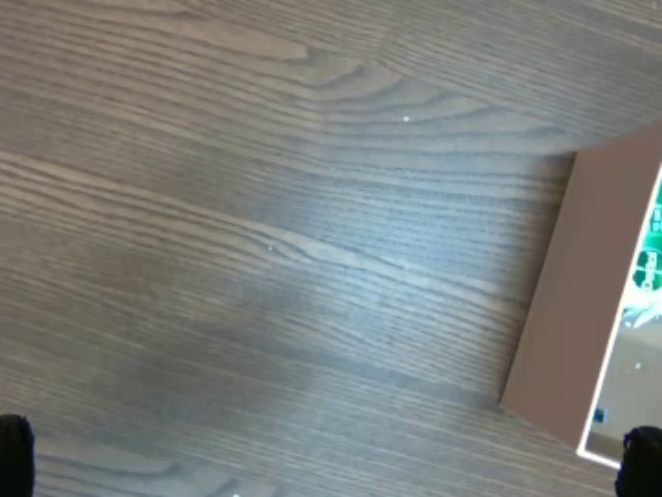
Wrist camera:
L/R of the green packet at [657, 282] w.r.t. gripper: right
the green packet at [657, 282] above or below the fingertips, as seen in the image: above
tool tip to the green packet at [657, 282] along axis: 26 centimetres
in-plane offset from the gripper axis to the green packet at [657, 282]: right 21 centimetres, down 12 centimetres
